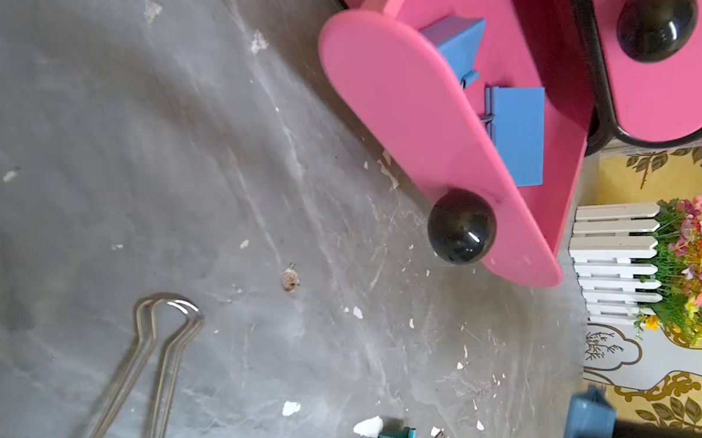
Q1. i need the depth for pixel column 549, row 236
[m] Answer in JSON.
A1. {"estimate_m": 0.220}

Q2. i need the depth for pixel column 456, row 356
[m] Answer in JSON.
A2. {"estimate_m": 0.309}

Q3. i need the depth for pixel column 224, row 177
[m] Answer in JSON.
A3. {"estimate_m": 0.182}

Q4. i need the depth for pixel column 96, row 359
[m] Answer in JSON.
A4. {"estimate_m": 0.147}

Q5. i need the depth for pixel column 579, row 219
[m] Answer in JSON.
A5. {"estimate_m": 0.589}

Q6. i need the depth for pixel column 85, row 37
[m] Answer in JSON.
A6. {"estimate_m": 0.153}

